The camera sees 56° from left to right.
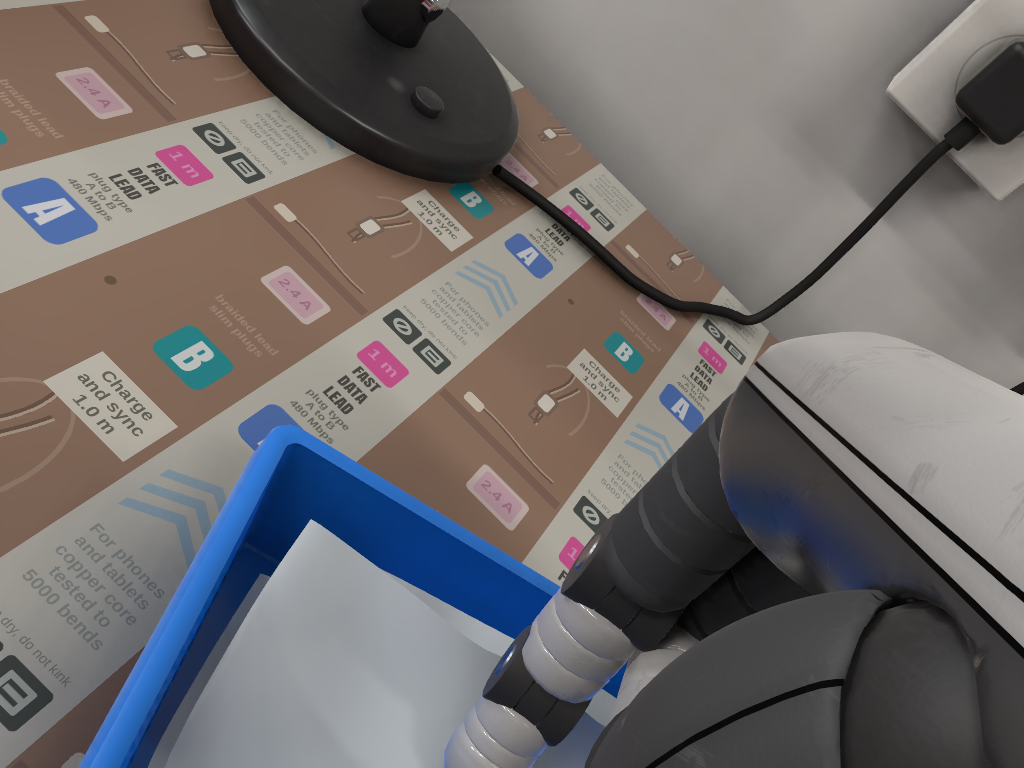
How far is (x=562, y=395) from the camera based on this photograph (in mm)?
415

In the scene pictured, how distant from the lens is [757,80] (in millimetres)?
565

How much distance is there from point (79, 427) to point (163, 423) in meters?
0.024

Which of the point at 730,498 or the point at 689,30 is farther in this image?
the point at 689,30

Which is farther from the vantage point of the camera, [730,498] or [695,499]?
[695,499]

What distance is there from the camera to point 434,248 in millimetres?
424

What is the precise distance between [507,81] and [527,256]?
160 millimetres

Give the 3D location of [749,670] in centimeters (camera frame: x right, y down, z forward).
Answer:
(2.6, 3.1, 10.4)

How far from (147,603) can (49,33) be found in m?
0.231

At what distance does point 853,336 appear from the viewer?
16.0 cm

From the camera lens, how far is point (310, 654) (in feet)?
0.760

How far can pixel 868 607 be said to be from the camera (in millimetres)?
105

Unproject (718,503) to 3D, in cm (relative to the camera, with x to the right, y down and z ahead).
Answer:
(3.9, 2.3, 18.1)

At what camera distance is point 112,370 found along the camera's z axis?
0.939 ft

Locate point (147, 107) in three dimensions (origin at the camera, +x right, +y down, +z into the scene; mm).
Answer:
(-139, -106, 366)

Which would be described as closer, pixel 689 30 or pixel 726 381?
pixel 726 381

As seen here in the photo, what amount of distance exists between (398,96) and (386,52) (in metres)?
0.030

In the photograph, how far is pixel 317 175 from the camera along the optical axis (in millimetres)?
405

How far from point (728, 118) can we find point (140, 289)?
0.392 metres

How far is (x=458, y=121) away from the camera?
466 mm

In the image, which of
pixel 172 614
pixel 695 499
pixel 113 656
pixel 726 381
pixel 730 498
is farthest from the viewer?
pixel 726 381

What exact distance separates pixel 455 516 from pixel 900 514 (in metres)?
0.236

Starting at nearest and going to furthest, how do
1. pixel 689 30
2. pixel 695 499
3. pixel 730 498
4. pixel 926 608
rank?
1. pixel 926 608
2. pixel 730 498
3. pixel 695 499
4. pixel 689 30
